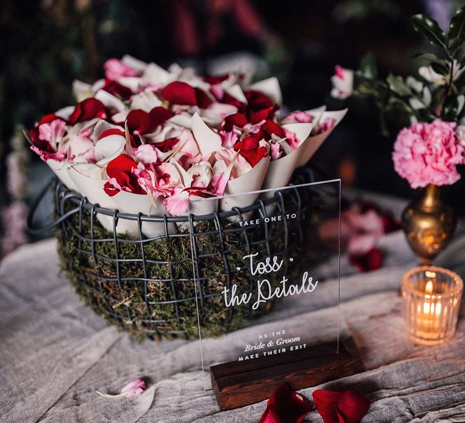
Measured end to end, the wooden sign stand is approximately 14cm.
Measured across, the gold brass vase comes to 6cm.
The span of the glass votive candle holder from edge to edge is 6cm.
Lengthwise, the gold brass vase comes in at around 8cm.
